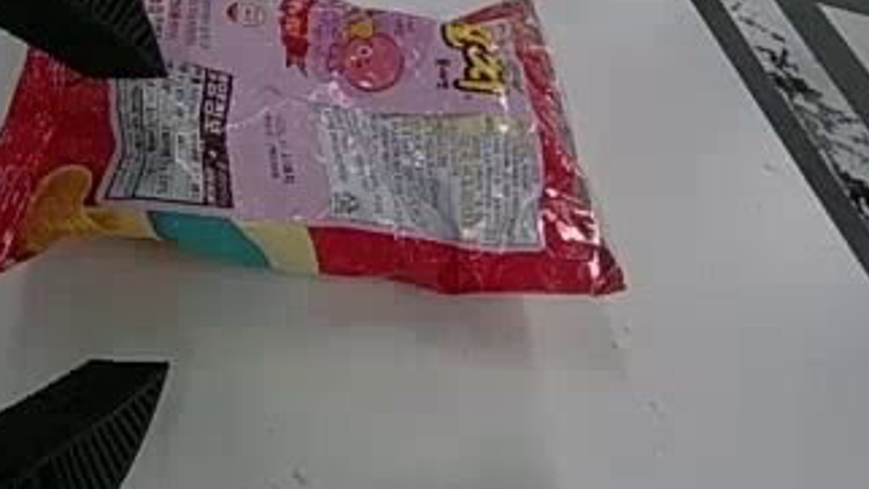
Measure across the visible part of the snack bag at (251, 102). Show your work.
Real size ≈ 21.8 cm
Endpoints: (17, 91), (561, 117)
Size in the image = √((561 − 17)² + (117 − 91)²) = 545 px
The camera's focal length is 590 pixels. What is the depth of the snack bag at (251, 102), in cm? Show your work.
Distance = focal length × real size / size in the image = 590 × 21.8 / 545 = 23.6 cm
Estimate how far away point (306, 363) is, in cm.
21.5
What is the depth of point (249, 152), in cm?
20.5
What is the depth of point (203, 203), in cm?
18.8
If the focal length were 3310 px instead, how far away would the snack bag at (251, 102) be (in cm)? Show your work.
Distance = focal length × real size / size in the image = 3310 × 21.8 / 545 = 132.4 cm
